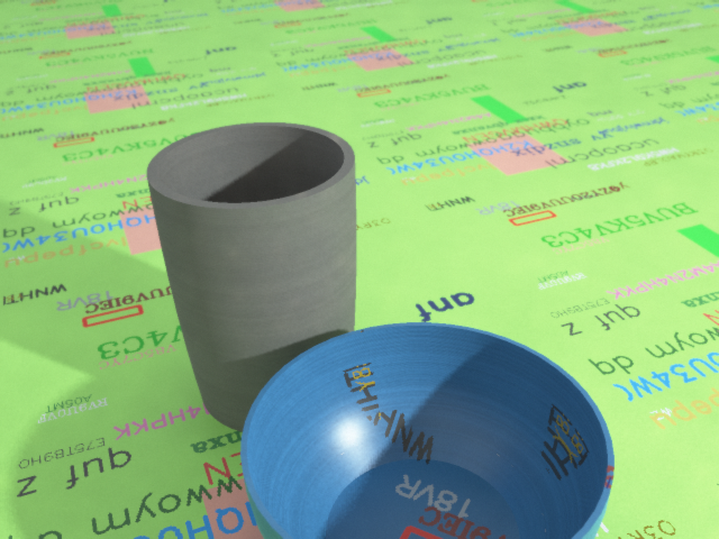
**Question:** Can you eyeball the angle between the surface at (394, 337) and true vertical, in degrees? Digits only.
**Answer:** 1

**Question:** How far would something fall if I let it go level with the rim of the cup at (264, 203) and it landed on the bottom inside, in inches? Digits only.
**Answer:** 3.1

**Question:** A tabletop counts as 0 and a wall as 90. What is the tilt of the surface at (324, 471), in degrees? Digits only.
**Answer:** 45

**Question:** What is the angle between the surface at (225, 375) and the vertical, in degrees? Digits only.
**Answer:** 4

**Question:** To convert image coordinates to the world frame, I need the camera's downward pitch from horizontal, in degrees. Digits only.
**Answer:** 32

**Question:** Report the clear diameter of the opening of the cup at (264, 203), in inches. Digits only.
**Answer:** 2.2

